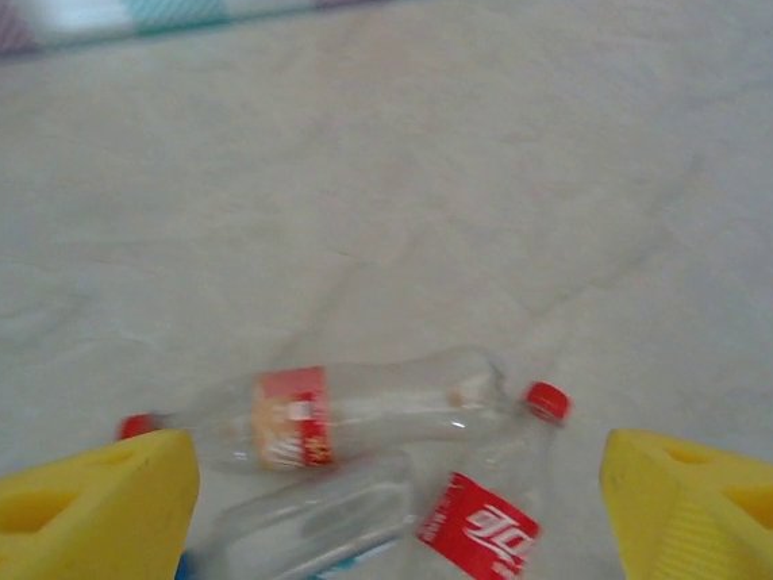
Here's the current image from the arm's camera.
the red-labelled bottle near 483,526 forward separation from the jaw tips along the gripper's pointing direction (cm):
13.6
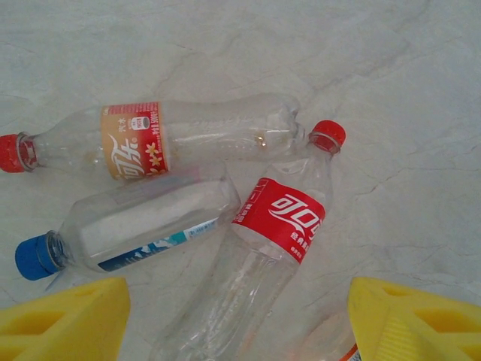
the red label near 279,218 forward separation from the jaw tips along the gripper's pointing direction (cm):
11.3
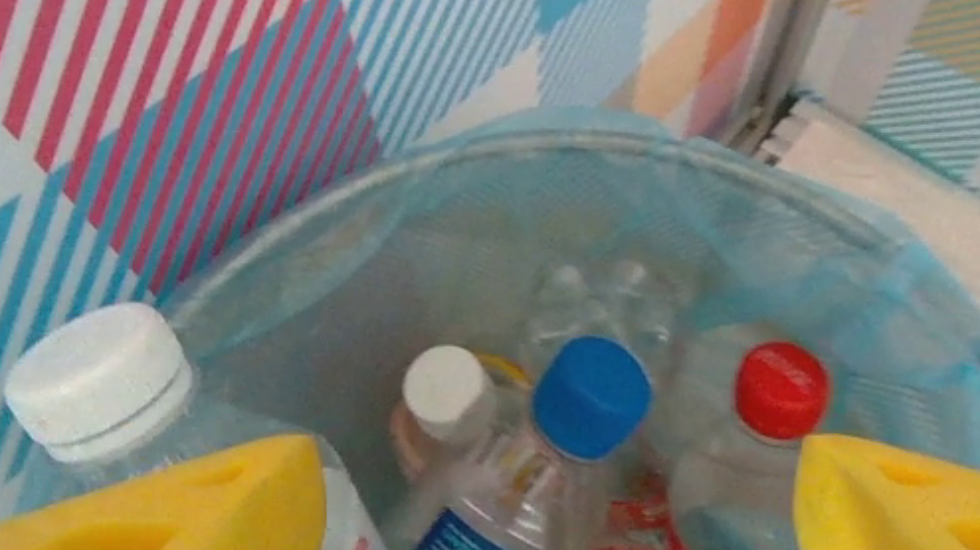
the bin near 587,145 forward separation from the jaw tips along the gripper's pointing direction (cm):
16.4
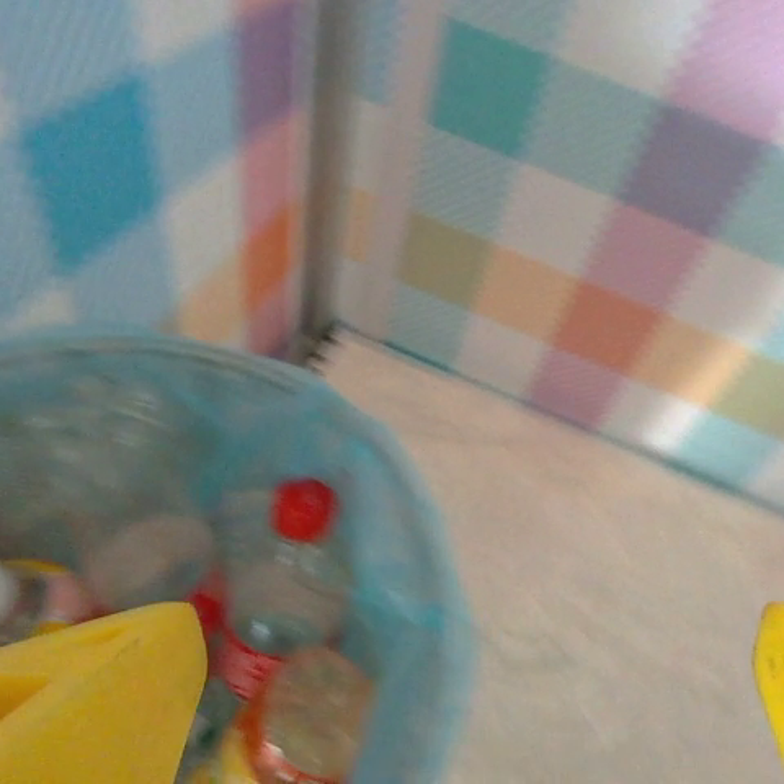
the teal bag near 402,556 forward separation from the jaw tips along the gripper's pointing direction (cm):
13.6
